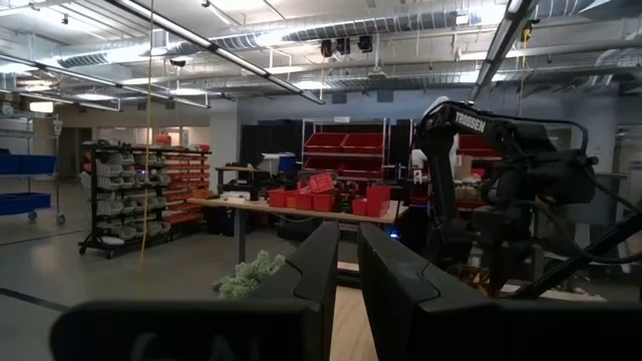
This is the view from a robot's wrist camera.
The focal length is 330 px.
farther from viewpoint the spot at 397,221 vs the spot at 359,188:
The spot at 359,188
range to the spot at 178,233:
15.5 feet
farther object (the spot at 614,209 | the spot at 186,168):
The spot at 186,168
dist the spot at 359,188 to the spot at 178,233:
10.5 feet
viewer distance to the spot at 59,103:
17.2 feet
camera depth of the spot at 131,172:
13.5 feet
